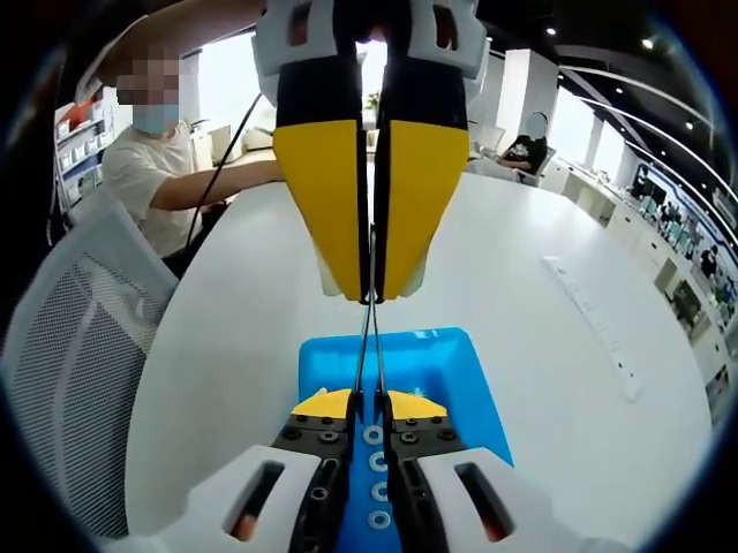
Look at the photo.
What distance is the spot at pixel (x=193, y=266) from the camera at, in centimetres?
Looks like 27.9 centimetres.
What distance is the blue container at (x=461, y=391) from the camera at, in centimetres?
Looks like 16.0 centimetres.
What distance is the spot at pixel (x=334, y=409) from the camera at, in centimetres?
Looks like 8.3 centimetres.
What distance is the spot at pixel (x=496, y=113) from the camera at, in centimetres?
Looks like 297.5 centimetres.
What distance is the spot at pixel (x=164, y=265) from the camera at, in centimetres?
Looks like 23.7 centimetres.
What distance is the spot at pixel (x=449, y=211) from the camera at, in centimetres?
Looks like 44.2 centimetres.
